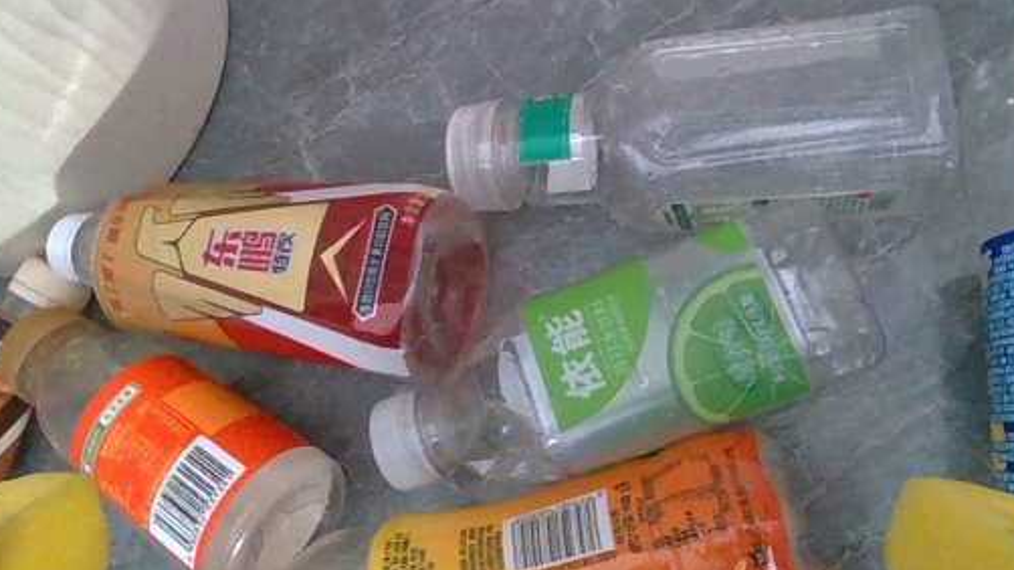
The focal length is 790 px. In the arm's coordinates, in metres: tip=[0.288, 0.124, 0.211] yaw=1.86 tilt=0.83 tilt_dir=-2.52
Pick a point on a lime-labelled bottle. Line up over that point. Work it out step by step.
Lime-labelled bottle: pixel (649, 354)
Going straight down, the gripper lands at: (670, 490)
Gap right in the image: about -0.003 m
Gap up in the image: about 0.038 m
Image right, in the arm's axes = (cos(yaw), sin(yaw)) = (cos(1.86), sin(1.86)) = (-0.285, 0.958)
Image up, in the arm's axes = (-sin(yaw), cos(yaw)) = (-0.958, -0.285)
Move = gap right * image right + gap up * image up = -0.003 * (-0.285, 0.958) + 0.038 * (-0.958, -0.285) = (-0.036, -0.014) m
Goal = tip + move = (0.288, 0.124) + (-0.036, -0.014) = (0.252, 0.110) m
Distance to move = sqrt((-0.036)^2 + (-0.014)^2) = 0.039 m
Lined up already (within 0.02 m)? 0.039 >= 0.02, so no
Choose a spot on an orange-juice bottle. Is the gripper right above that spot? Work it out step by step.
Orange-juice bottle: pixel (609, 566)
Going straight down, the gripper lands at: (670, 490)
Gap right in the image: about -0.017 m
Gap up in the image: about -0.020 m
Image right, in the arm's axes = (cos(yaw), sin(yaw)) = (cos(1.86), sin(1.86)) = (-0.285, 0.958)
Image up, in the arm's axes = (-sin(yaw), cos(yaw)) = (-0.958, -0.285)
Move = gap right * image right + gap up * image up = -0.017 * (-0.285, 0.958) + (-0.020) * (-0.958, -0.285) = (0.024, -0.011) m
Goal = tip + move = (0.288, 0.124) + (0.024, -0.011) = (0.312, 0.113) m
Distance to move = sqrt(0.024^2 + (-0.011)^2) = 0.026 m
Lined up (within 0.02 m)? 0.026 >= 0.02, so no
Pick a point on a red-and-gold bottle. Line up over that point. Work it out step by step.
Red-and-gold bottle: pixel (275, 267)
Going straight down, the gripper lands at: (670, 490)
Gap right in the image: about -0.126 m
Gap up in the image: about 0.072 m
Image right, in the arm's axes = (cos(yaw), sin(yaw)) = (cos(1.86), sin(1.86)) = (-0.285, 0.958)
Image up, in the arm's axes = (-sin(yaw), cos(yaw)) = (-0.958, -0.285)
Move = gap right * image right + gap up * image up = -0.126 * (-0.285, 0.958) + 0.072 * (-0.958, -0.285) = (-0.033, -0.141) m
Goal = tip + move = (0.288, 0.124) + (-0.033, -0.141) = (0.255, -0.017) m
Distance to move = sqrt((-0.033)^2 + (-0.141)^2) = 0.145 m
Lined up already (within 0.02 m)? 0.145 >= 0.02, so no
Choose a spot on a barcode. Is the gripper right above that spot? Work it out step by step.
Barcode: pixel (194, 502)
Going straight down, the gripper lands at: (670, 490)
Gap right in the image: about -0.150 m
Gap up in the image: about -0.005 m
Image right, in the arm's axes = (cos(yaw), sin(yaw)) = (cos(1.86), sin(1.86)) = (-0.285, 0.958)
Image up, in the arm's axes = (-sin(yaw), cos(yaw)) = (-0.958, -0.285)
Move = gap right * image right + gap up * image up = -0.150 * (-0.285, 0.958) + (-0.005) * (-0.958, -0.285) = (0.048, -0.142) m
Goal = tip + move = (0.288, 0.124) + (0.048, -0.142) = (0.336, -0.018) m
Distance to move = sqrt(0.048^2 + (-0.142)^2) = 0.150 m
Lined up (within 0.02 m)? 0.150 >= 0.02, so no
